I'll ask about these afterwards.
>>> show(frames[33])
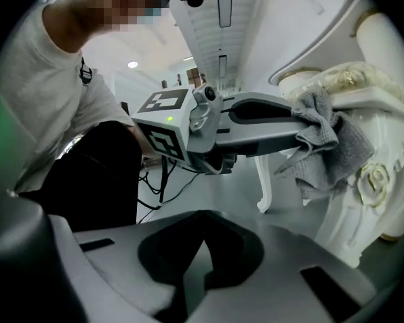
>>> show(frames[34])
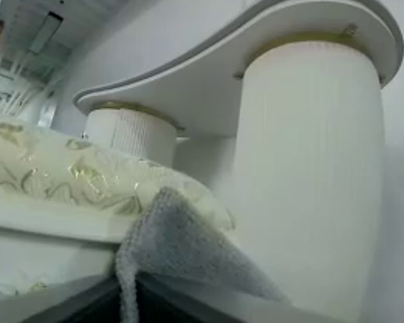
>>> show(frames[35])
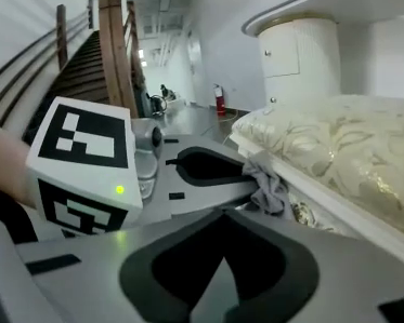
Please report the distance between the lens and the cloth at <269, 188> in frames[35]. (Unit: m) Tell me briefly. The depth is 0.142 m.
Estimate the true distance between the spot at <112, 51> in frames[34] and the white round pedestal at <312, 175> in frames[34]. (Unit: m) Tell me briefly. It's about 2.323 m.
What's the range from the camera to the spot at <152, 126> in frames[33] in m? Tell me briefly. Somewhere near 0.108 m.
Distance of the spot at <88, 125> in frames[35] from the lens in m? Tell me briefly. 0.100 m, roughly.
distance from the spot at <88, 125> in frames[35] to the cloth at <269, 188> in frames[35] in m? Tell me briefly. About 0.152 m apart.
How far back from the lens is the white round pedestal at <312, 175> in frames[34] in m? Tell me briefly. Approximately 0.341 m.
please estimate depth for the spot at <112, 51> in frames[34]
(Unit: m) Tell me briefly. It's 2.089 m away.
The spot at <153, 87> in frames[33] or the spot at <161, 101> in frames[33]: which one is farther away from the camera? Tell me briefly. The spot at <153, 87> in frames[33], I'd say.
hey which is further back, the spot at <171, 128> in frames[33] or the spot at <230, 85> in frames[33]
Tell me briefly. Looks like the spot at <230, 85> in frames[33].
